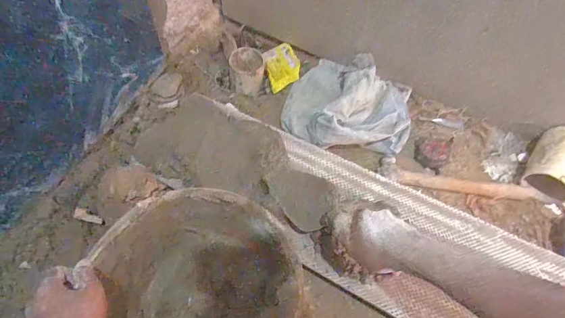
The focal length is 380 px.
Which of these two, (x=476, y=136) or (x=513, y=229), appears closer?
(x=513, y=229)

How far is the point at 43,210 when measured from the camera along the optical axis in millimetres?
708

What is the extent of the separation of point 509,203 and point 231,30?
80.5 centimetres

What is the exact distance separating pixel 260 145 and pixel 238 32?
0.430 metres

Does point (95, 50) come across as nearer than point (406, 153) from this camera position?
Yes

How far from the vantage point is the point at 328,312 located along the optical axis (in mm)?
678

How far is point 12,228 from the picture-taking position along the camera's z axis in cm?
67.6

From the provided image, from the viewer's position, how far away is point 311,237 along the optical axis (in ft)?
2.224

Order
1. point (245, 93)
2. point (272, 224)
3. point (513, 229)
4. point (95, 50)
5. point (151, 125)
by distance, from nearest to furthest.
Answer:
1. point (272, 224)
2. point (95, 50)
3. point (513, 229)
4. point (151, 125)
5. point (245, 93)

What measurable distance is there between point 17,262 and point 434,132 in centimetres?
87.3

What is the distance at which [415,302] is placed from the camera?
610mm

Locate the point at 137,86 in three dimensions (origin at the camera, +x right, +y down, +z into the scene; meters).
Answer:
(-0.318, -0.159, 0.840)

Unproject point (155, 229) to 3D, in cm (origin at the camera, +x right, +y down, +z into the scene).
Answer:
(-20.0, 11.1, 60.0)

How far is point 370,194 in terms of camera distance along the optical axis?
731mm

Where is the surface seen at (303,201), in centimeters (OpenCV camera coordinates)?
(3.6, 7.4, 67.1)

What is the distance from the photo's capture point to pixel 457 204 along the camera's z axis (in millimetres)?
781

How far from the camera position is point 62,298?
0.438 metres

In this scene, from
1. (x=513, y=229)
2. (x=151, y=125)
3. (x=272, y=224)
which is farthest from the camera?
(x=151, y=125)

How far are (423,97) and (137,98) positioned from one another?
0.682 meters

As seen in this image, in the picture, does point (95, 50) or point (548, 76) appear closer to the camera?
point (95, 50)

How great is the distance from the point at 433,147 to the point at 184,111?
550 millimetres

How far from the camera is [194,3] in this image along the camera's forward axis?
941 millimetres

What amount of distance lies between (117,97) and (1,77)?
8.94 inches
